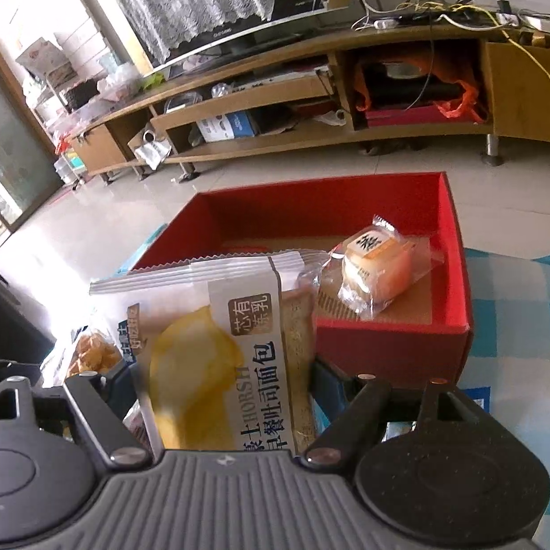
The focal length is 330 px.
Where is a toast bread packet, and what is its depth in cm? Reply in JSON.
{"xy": [216, 335], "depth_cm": 10.7}
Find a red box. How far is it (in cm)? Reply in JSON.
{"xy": [310, 212], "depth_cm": 34.9}
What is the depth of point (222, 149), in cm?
107.2
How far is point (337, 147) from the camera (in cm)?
100.4
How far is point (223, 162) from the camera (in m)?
1.279
